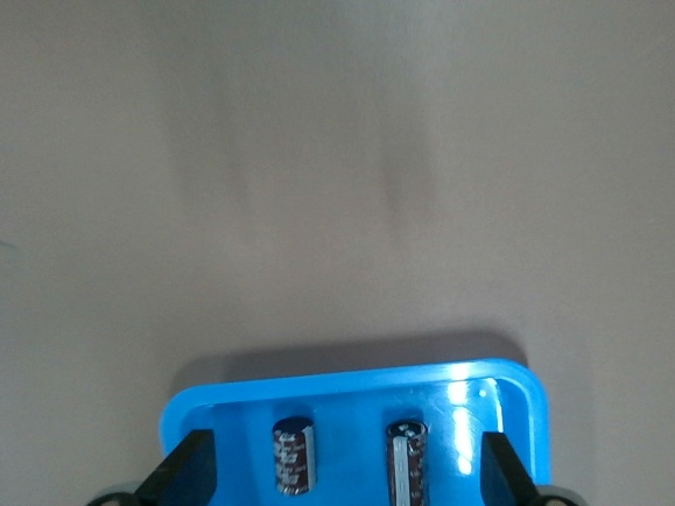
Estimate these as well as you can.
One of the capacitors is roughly twenty-seven millimetres across.
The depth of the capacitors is three hundred eight millimetres.
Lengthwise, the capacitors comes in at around fifty-three millimetres.
